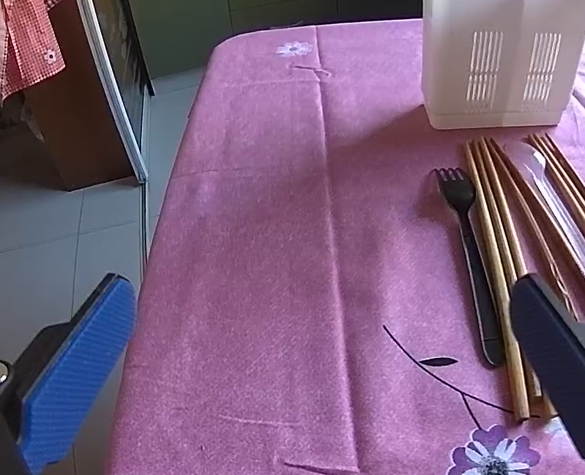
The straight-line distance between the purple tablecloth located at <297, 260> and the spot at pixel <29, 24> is 1080 mm.
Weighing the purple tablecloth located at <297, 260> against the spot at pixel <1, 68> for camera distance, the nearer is the purple tablecloth located at <297, 260>.
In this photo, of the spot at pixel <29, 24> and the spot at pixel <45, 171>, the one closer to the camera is the spot at pixel <29, 24>.
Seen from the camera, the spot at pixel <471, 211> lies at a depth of 309 mm.
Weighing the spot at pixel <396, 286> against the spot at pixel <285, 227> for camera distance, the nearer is the spot at pixel <396, 286>.
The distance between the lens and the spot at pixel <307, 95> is 433 mm.
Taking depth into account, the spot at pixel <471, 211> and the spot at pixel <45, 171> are 1719 mm apart.
